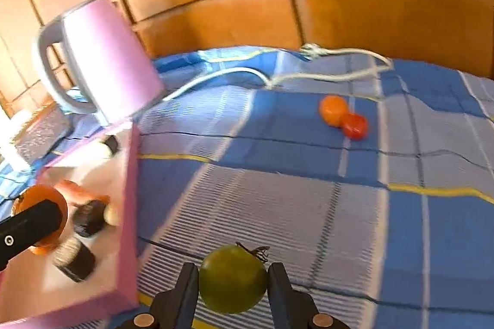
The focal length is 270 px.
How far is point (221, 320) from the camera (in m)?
0.16
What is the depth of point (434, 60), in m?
0.32
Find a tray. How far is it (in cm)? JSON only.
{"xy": [128, 226], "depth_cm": 21.4}
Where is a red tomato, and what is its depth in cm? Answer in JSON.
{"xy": [354, 125], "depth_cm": 24.2}
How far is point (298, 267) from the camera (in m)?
0.17
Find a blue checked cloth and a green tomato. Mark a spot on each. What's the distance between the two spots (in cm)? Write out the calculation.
Blue checked cloth: at (432, 243), depth ~ 15.0 cm
Green tomato: at (232, 280), depth ~ 11.1 cm
Gap across the image ~ 14.5 cm
Depth gap = 15.0 - 11.1 = 3.9 cm
Distance = sqrt(gap across the image**2 + depth gap**2) = sqrt(14.5**2 + 3.9**2) = 15.0 cm
